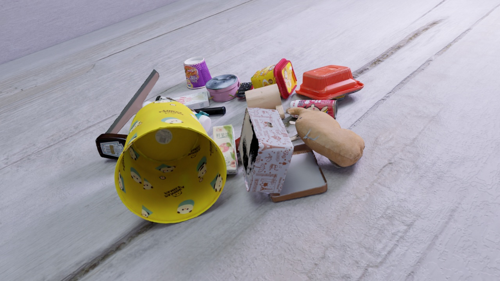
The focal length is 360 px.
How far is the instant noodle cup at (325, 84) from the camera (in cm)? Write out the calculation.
Opposite edges: (295, 91), (353, 76)
Real size parallel to the image plane: about 18.8 cm
Apparent size = sqrt((353 - 295)^2 + (91 - 76)^2) = 60 px
Depth = focal length * real size / apparent size = 360 * 18.8 / 60 = 112.8 cm
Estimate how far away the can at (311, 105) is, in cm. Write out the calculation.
Opposite edges: (290, 102), (337, 113)
Real size parallel to the image plane: about 14.0 cm
Apparent size = sqrt((337 - 290)^2 + (113 - 102)^2) = 48 px
Depth = focal length * real size / apparent size = 360 * 14.0 / 48 = 105.0 cm
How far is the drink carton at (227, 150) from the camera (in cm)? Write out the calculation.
Opposite edges: (222, 125), (228, 174)
Real size parallel to the image plane: about 12.5 cm
Apparent size = sqrt((228 - 222)^2 + (174 - 125)^2) = 49 px
Depth = focal length * real size / apparent size = 360 * 12.5 / 49 = 91.8 cm
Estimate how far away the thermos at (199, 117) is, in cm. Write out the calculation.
Opposite edges: (145, 101), (211, 127)
Real size parallel to the image plane: about 21.6 cm
Apparent size = sqrt((211 - 145)^2 + (127 - 101)^2) = 71 px
Depth = focal length * real size / apparent size = 360 * 21.6 / 71 = 109.5 cm
